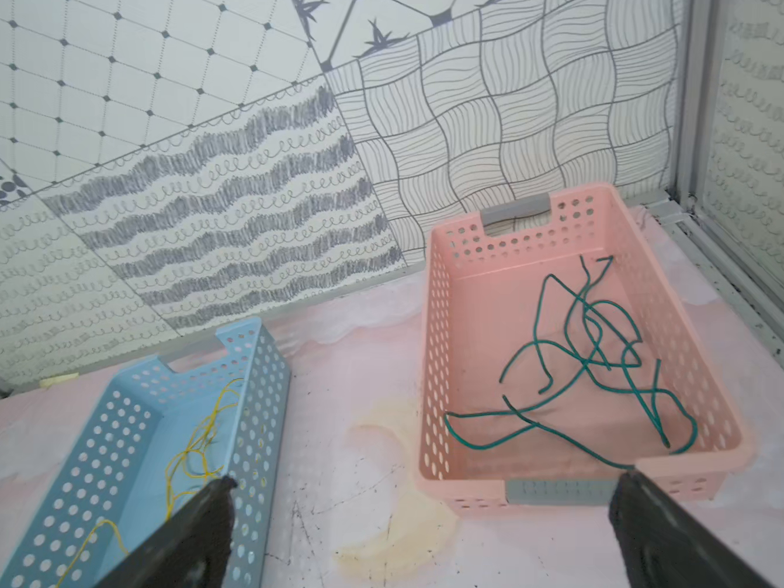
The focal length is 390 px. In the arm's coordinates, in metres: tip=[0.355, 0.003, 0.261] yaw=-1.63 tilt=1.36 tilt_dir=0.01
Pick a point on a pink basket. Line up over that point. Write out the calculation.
Pink basket: at (486, 273)
Going straight down, the gripper lands: below the image
Error right in the image ≈ 0.010 m
Error up in the image ≈ 0.349 m
Image right, in the arm's axes = (cos(yaw), sin(yaw)) = (cos(-1.63), sin(-1.63)) = (-0.059, -0.998)
Image up, in the arm's axes = (-sin(yaw), cos(yaw)) = (0.998, -0.059)
Move = error right × image right + error up × image up = 0.010 × (-0.059, -0.998) + 0.349 × (0.998, -0.059) = (0.348, -0.031) m
New position = tip + move = (0.355, 0.003) + (0.348, -0.031) = (0.703, -0.028) m
Length of the move = √(0.348² + (-0.031)²) = 0.349 m
Already lined up (within 0.02 m)? 0.349 ≥ 0.02, so no
